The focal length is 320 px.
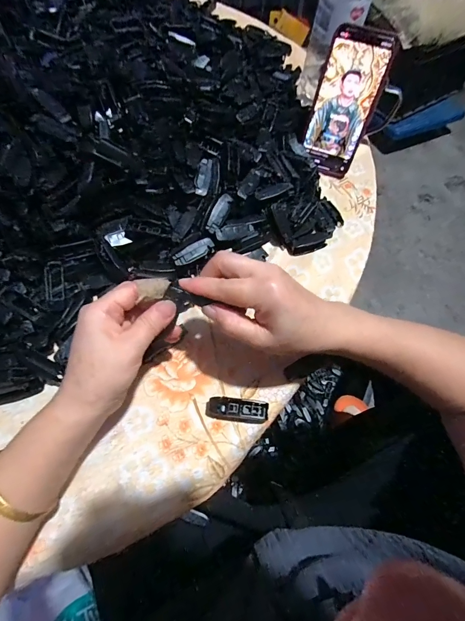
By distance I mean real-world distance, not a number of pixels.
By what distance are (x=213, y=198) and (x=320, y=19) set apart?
0.305 meters

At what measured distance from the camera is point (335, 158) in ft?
1.497

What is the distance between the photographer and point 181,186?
35.7 cm

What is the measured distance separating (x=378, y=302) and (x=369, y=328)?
3.572 feet

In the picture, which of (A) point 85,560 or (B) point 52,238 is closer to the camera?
(A) point 85,560

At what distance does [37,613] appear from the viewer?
0.612 metres

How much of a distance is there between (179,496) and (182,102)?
42.1 cm

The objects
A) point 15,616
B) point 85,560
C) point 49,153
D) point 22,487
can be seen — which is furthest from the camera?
point 15,616

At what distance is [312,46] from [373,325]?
1.452 ft

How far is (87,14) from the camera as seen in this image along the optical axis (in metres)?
0.500

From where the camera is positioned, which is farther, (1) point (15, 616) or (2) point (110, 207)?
(1) point (15, 616)

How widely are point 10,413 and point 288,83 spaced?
22.81 inches

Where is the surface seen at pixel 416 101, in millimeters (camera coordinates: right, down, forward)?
(781, -886, 1364)

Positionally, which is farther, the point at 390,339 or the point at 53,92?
the point at 53,92

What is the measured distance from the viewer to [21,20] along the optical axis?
1.493ft

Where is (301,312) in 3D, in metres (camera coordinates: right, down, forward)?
(0.053, 0.002, 0.243)

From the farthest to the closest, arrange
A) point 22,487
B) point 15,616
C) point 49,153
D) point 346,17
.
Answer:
point 15,616, point 346,17, point 49,153, point 22,487

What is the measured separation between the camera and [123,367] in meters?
0.235

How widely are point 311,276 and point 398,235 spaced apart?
1262 mm

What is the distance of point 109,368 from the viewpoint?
23.1 centimetres

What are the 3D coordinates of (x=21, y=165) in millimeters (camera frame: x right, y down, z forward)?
(-206, -142, 315)

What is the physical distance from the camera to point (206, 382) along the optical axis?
0.327 metres

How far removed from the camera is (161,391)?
1.054ft
